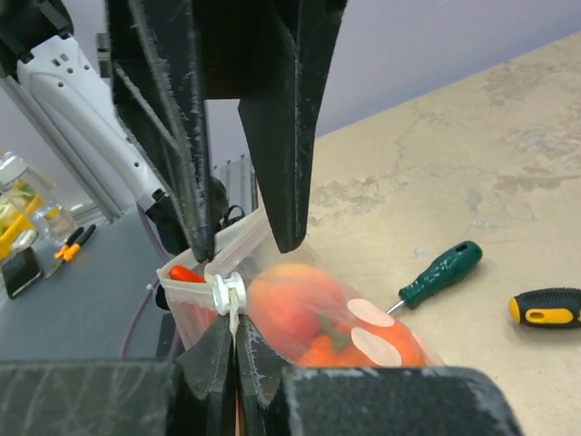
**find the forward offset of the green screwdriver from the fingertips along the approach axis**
Around 0.158 meters.

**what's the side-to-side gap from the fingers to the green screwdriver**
0.205 meters to the right.

